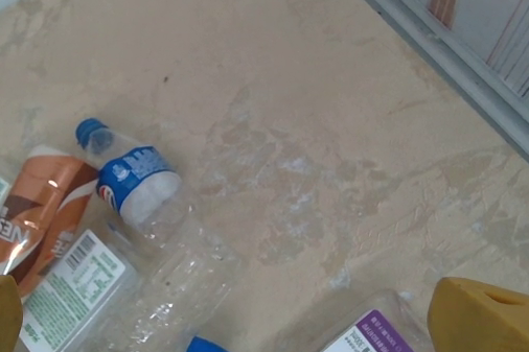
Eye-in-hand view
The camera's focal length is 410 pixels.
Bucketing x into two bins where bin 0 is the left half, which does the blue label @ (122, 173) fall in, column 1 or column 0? Column 0
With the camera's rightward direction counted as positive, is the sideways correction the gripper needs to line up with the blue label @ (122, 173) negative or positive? Negative
